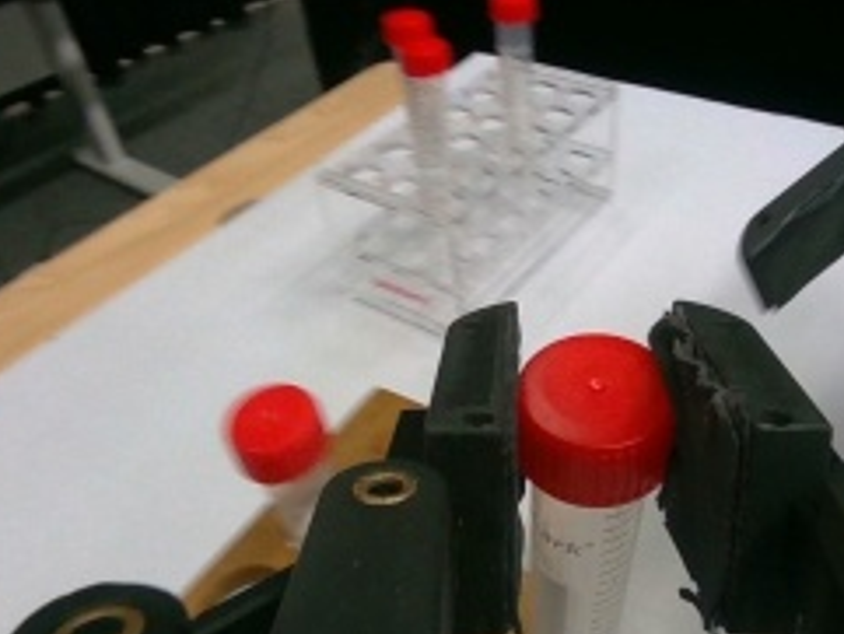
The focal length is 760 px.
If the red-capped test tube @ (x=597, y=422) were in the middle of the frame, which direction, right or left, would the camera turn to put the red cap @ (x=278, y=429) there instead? Left
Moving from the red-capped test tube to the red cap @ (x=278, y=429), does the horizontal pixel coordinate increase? No
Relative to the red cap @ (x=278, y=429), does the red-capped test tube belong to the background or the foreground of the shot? The foreground
